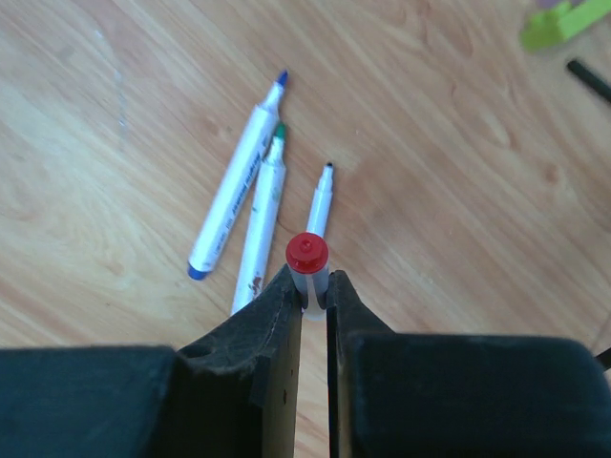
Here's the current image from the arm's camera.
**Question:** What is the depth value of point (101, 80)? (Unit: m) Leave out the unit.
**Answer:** 0.196

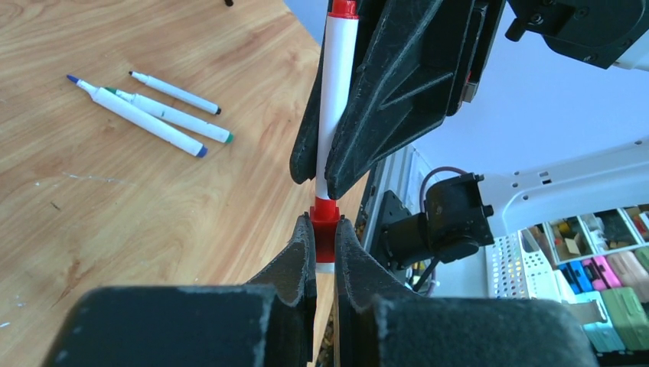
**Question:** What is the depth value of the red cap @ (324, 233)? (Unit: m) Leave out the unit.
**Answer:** 0.131

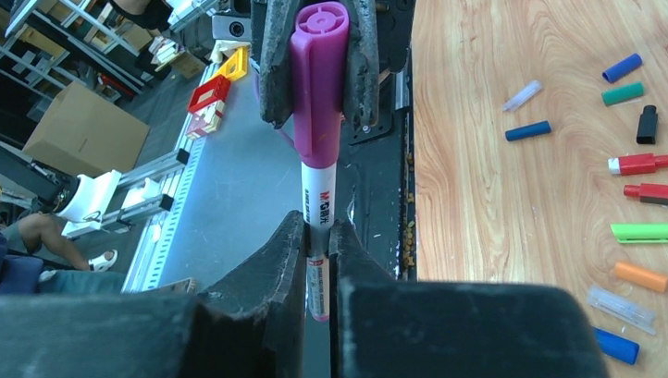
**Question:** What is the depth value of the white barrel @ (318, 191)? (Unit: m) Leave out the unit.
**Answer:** 0.119

